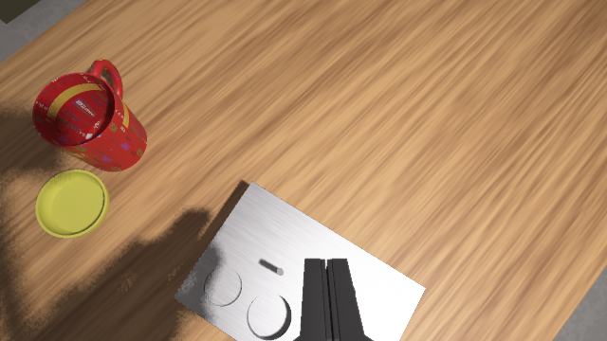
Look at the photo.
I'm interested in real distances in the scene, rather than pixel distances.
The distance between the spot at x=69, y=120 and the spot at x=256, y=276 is 10 inches.
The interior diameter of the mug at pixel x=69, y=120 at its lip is 3 inches.
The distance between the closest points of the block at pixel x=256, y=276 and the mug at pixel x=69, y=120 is 5 inches.
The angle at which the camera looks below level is 74°.
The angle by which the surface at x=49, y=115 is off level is 89°.
